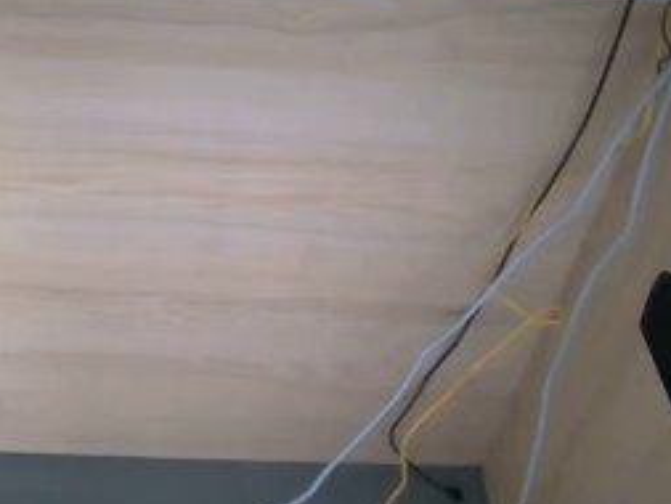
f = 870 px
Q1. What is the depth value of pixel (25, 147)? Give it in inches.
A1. 34in from the camera.

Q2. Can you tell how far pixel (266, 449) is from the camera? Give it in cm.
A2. I'd say 124cm.

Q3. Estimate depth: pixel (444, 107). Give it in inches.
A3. It's roughly 36in from the lens.

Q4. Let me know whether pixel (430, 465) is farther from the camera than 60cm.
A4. yes

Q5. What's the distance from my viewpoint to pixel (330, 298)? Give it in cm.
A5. The depth is 106cm.

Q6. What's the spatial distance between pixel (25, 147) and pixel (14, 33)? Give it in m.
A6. Looks like 0.12m.

